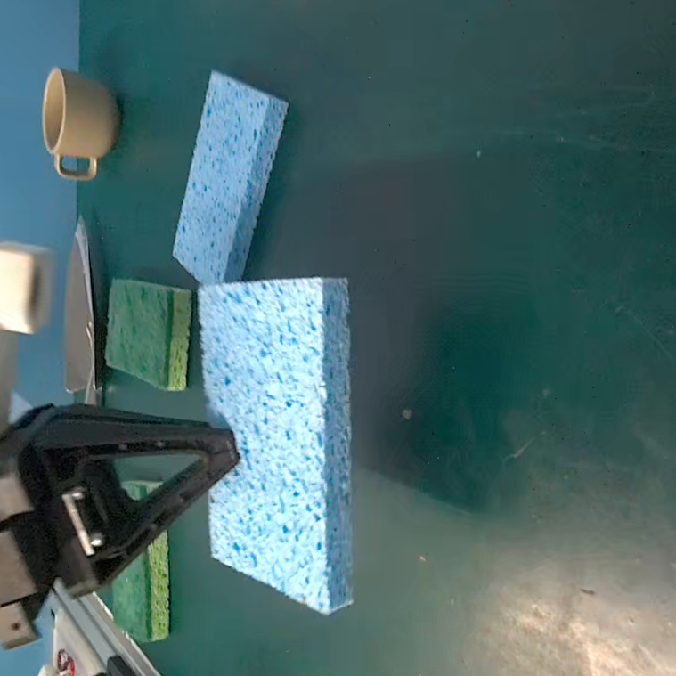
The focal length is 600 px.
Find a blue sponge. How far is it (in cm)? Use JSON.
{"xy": [273, 329], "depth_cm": 23.3}
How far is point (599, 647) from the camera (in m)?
0.21
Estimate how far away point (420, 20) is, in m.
0.27
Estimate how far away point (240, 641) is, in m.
0.41
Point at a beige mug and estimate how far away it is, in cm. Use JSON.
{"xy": [83, 117], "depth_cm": 51.8}
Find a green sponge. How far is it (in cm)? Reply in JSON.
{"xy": [149, 329], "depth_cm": 46.6}
